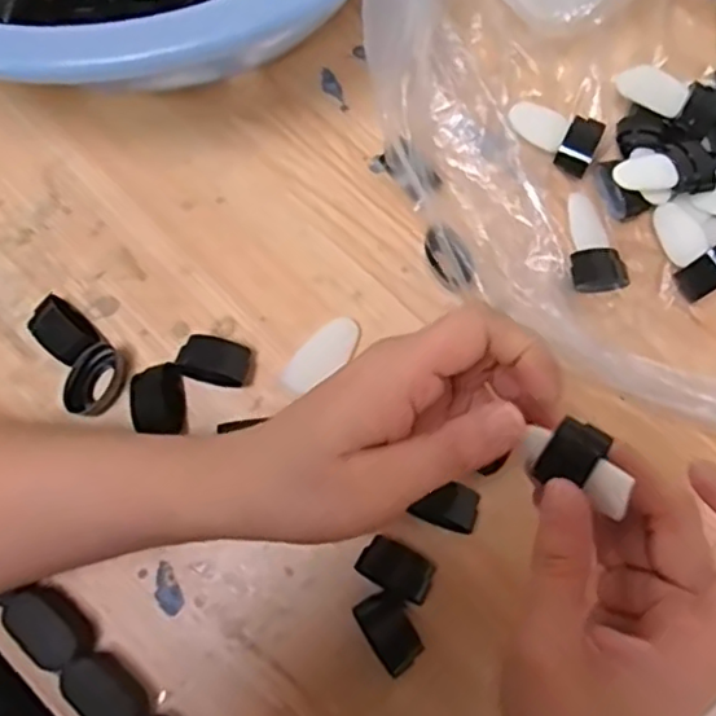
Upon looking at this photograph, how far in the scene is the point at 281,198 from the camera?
1.330 feet

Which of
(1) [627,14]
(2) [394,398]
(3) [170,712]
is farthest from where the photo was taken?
(1) [627,14]

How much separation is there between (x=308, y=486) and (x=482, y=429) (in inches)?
2.36

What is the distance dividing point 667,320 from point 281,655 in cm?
24.7

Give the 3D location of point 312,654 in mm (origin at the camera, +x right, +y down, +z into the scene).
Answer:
(-18, 134, 360)

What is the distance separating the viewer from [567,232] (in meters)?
0.380

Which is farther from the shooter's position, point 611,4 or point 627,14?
point 627,14

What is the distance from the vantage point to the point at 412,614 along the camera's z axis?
35.3cm

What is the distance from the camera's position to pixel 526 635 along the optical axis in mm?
238

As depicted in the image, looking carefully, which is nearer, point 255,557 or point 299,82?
point 255,557

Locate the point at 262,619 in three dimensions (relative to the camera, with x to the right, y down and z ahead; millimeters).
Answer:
(-41, 117, 358)

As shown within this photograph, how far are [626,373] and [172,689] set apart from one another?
244mm

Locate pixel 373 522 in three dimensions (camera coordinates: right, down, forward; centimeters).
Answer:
(0.6, 5.3, 25.2)

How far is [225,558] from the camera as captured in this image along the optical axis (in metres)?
0.364

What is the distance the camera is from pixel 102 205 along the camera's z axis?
1.337ft

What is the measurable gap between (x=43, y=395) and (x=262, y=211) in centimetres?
13.9

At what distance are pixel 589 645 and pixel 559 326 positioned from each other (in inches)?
6.36

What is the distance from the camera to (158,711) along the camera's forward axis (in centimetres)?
35.3

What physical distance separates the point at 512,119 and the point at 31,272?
25.8 centimetres

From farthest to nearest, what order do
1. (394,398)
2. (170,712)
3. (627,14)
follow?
1. (627,14)
2. (170,712)
3. (394,398)

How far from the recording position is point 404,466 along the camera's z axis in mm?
251

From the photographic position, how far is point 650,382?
32.8cm

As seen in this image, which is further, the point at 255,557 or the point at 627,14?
the point at 627,14
